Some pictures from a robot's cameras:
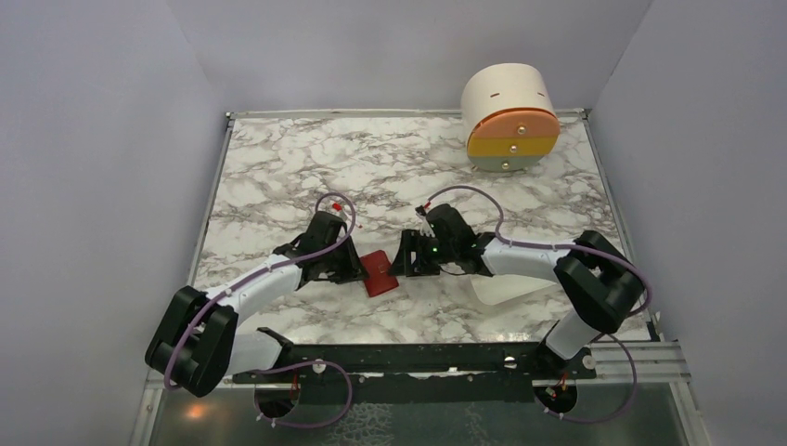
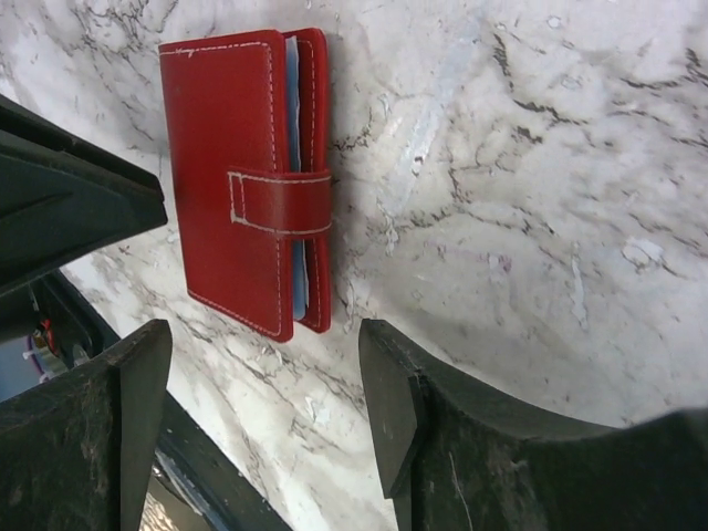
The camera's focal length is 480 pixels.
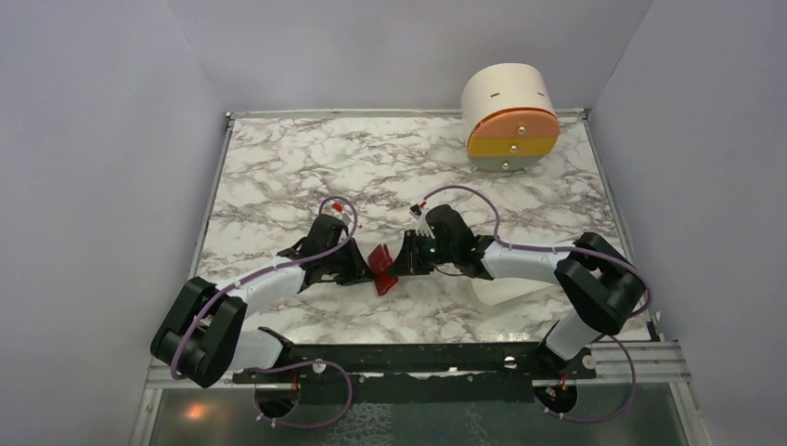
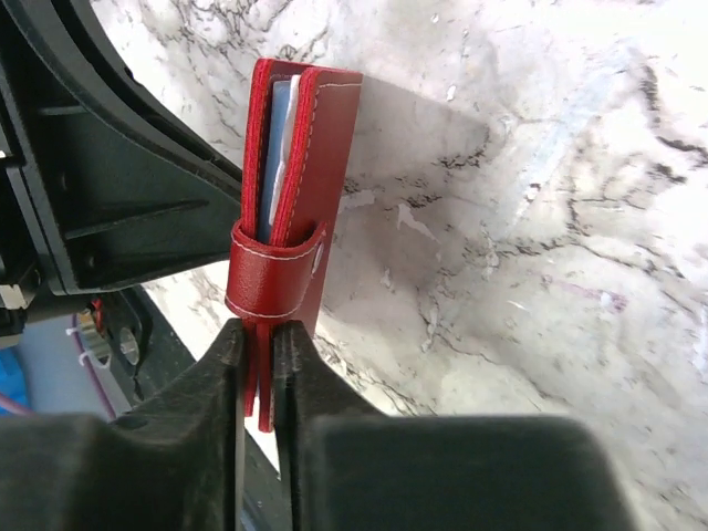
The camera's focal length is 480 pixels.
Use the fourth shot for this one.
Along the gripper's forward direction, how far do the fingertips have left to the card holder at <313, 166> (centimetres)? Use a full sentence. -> Measured along the approach axis, the fingertips are short of the card holder at <313, 166> by 1.6 centimetres.
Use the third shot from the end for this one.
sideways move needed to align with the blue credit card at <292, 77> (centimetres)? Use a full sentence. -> In the left-right direction, the blue credit card at <292, 77> is displaced from the claw by 0.9 centimetres to the right.
